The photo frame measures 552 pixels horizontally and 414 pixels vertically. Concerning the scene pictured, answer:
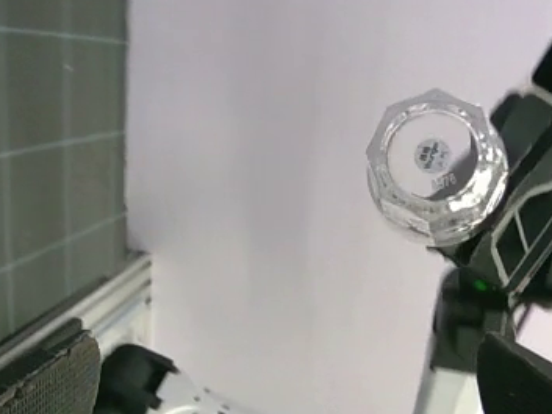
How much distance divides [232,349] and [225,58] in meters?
0.421

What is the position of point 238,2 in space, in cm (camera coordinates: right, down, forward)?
(-4.6, -25.6, 79.5)

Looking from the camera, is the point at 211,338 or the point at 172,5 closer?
the point at 172,5

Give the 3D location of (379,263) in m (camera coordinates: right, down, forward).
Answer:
(0.141, 0.077, 0.833)

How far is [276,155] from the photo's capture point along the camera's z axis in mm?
832

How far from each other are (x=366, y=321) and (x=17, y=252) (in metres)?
0.471

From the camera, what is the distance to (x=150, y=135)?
863 mm

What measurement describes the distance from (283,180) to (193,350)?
0.309 m

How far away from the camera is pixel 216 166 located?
0.855m

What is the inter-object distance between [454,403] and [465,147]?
13.11 inches

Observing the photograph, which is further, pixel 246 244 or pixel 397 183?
pixel 246 244

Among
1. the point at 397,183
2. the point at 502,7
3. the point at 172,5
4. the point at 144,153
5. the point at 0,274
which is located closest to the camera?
the point at 397,183

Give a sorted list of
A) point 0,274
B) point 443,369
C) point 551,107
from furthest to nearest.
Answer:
1. point 0,274
2. point 443,369
3. point 551,107

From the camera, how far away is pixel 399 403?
0.877m

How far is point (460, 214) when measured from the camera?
21.8 centimetres

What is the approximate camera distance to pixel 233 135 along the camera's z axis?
83.8 cm

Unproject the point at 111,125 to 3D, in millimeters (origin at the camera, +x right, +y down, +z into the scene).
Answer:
(-200, -98, 768)

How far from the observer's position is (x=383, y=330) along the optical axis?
855mm

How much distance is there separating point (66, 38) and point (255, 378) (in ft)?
1.792

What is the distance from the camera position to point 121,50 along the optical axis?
0.767 metres

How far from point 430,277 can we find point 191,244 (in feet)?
1.122

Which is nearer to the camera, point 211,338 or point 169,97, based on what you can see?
point 169,97

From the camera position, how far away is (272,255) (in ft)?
2.850
